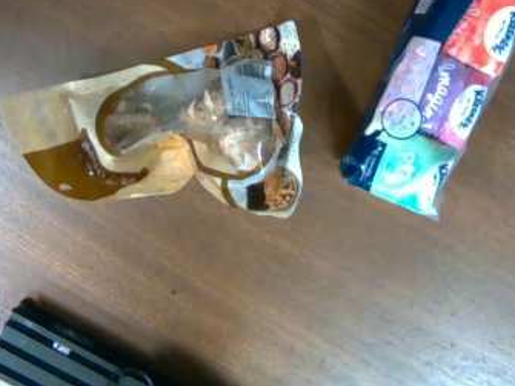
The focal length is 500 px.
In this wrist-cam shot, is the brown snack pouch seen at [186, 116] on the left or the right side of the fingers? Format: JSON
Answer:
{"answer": "left"}
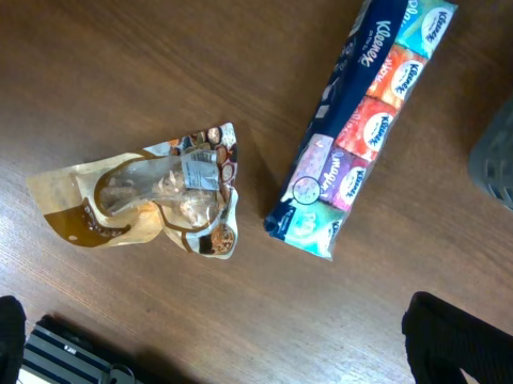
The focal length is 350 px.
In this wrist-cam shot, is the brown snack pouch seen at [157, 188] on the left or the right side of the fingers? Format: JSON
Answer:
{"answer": "left"}
